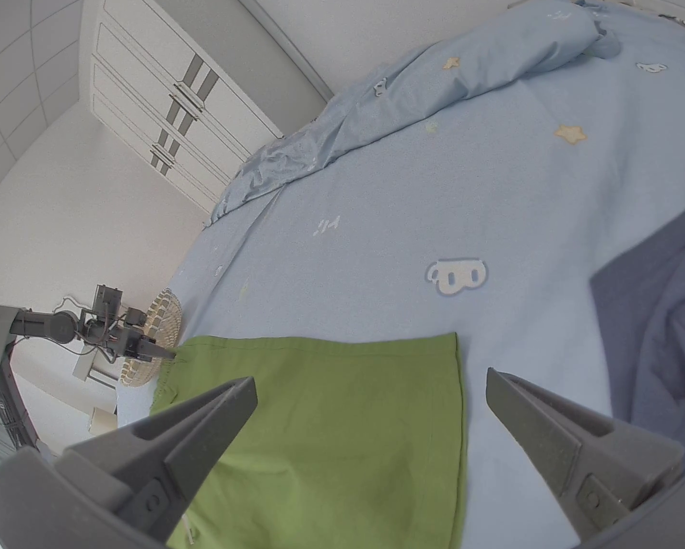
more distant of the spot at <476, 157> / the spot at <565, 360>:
The spot at <476, 157>.
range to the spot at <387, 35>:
37 inches.
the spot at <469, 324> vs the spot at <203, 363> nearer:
The spot at <469, 324>.
